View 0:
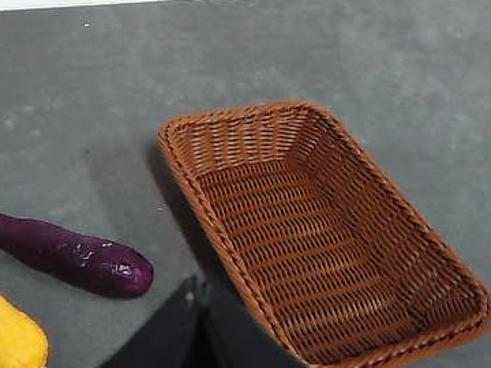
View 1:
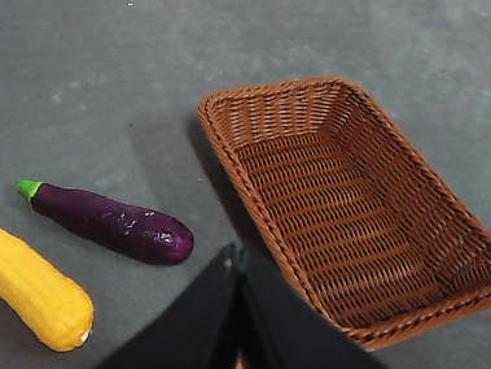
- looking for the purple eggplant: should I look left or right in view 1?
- left
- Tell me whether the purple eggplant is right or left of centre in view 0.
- left
